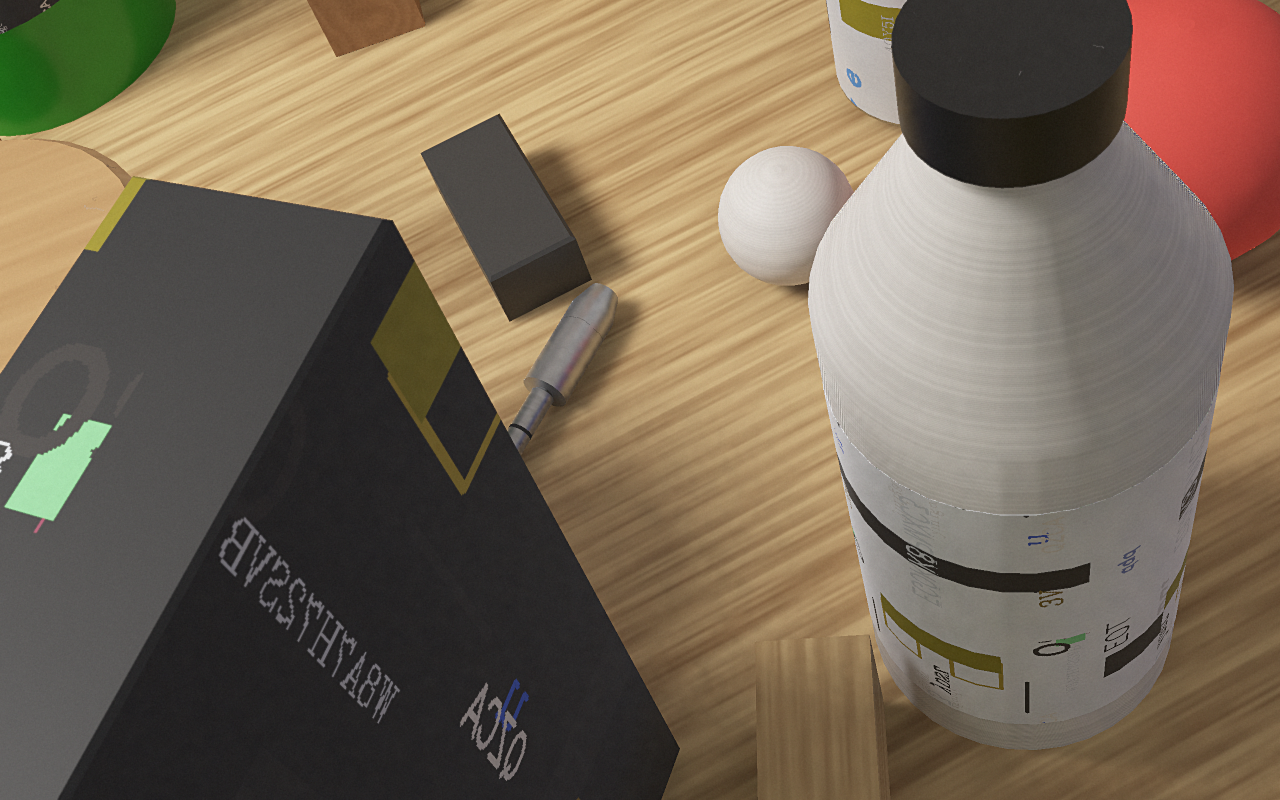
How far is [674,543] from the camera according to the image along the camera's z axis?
360 millimetres

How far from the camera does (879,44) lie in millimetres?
389

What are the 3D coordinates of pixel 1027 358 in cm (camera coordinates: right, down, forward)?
(5.4, -0.6, 20.9)

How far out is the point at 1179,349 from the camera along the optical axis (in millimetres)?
214

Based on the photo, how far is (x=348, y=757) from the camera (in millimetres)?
197

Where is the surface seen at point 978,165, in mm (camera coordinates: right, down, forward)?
(43, -30, 192)

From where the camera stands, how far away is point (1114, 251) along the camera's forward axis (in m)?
0.20

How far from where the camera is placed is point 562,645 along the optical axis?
25.7 cm

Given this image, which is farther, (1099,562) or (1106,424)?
(1099,562)

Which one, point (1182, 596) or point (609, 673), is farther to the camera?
point (1182, 596)

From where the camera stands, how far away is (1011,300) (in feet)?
0.68

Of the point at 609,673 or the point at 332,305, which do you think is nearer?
the point at 332,305

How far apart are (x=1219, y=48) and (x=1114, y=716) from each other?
14.4cm

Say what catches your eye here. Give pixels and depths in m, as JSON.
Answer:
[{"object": "plug", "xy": [564, 359], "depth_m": 0.383}, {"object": "bottle", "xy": [1021, 372], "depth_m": 0.211}]

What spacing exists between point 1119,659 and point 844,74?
192 mm

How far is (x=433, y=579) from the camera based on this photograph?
209mm

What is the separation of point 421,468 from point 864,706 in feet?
0.41

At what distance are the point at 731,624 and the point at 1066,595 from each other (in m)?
0.11
